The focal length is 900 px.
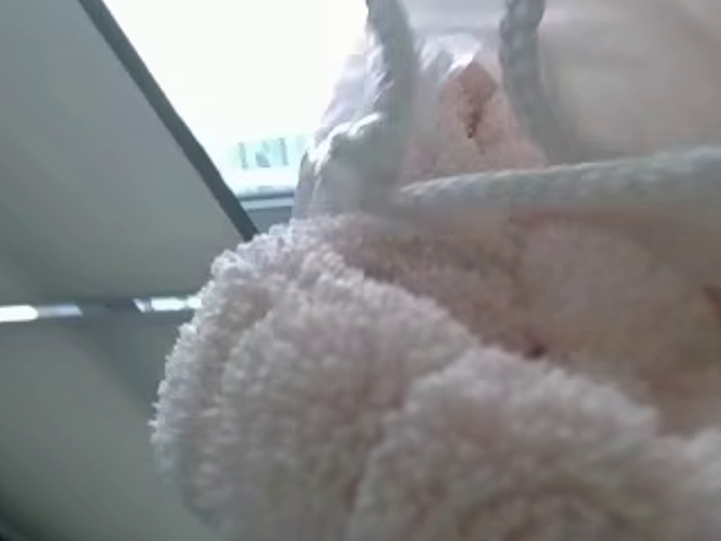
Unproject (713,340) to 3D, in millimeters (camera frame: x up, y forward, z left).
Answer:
(-6, 77, -31)

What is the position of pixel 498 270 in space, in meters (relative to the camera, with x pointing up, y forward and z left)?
(0.000, 0.081, -0.013)

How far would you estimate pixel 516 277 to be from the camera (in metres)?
0.081

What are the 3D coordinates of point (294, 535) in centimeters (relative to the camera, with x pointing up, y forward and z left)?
(-1.9, 6.2, 0.5)

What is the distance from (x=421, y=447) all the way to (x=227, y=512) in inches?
0.68

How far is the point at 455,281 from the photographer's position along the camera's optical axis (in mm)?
80

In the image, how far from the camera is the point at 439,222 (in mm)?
82

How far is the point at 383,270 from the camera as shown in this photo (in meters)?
0.080

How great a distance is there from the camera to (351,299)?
6.7 cm

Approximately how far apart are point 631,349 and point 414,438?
0.086 ft

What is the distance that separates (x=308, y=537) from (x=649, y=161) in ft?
0.142

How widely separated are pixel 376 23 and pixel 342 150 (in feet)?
0.055

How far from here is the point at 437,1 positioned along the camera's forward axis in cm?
12.4

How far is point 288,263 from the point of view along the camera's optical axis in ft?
0.241

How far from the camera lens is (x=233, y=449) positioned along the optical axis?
65mm

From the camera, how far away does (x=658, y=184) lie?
7.7 cm
